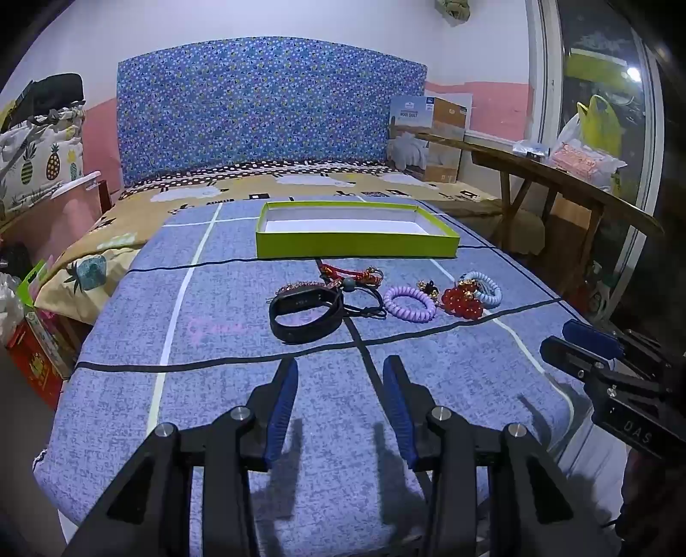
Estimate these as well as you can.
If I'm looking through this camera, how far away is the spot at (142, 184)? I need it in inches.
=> 41.8in.
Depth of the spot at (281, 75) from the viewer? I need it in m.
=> That's 1.082m.
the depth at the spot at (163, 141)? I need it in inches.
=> Approximately 41.2in.
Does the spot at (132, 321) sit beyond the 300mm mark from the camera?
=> nope
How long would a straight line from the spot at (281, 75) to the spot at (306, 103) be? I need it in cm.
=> The distance is about 24.5cm.
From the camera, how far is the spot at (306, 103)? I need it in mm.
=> Depth: 1242mm.
